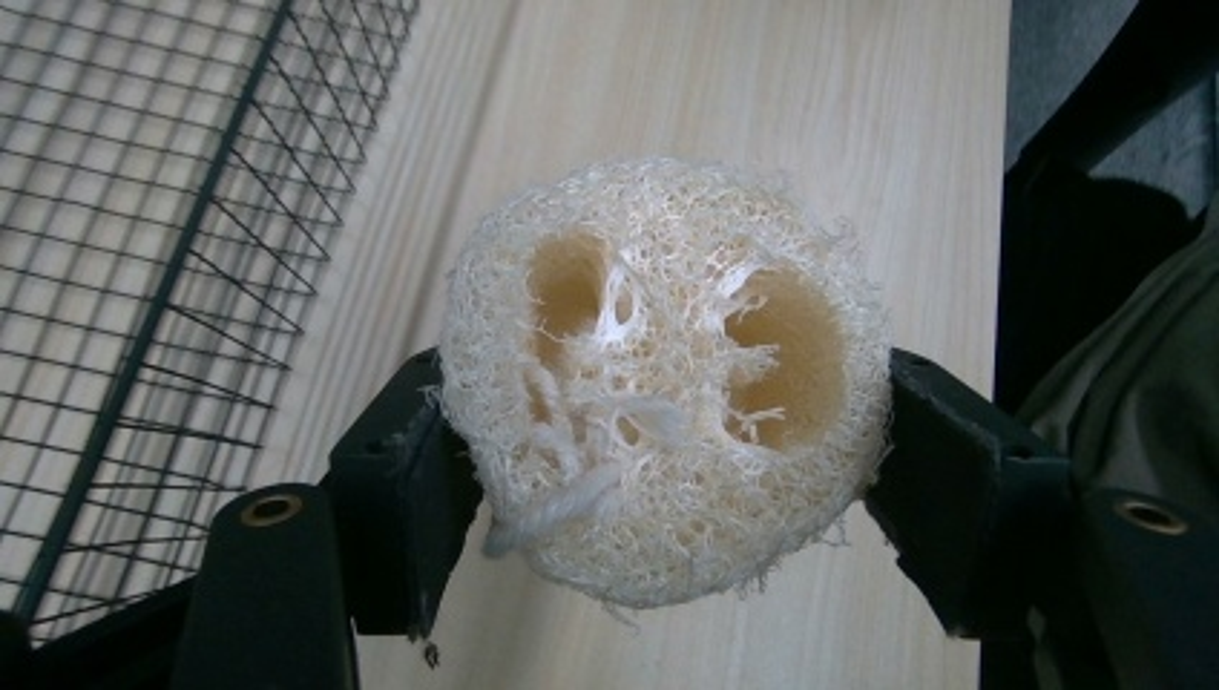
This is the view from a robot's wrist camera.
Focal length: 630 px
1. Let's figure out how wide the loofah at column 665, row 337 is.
Approximately 59mm.
